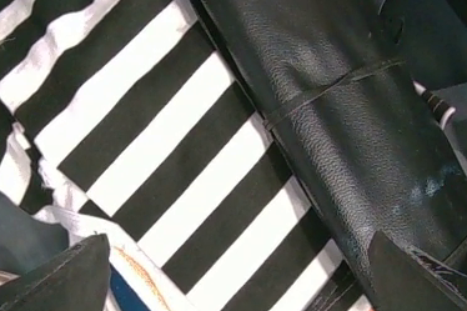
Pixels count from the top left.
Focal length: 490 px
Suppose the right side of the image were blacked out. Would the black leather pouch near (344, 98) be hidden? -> yes
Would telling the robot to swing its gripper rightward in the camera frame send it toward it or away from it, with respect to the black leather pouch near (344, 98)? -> toward it
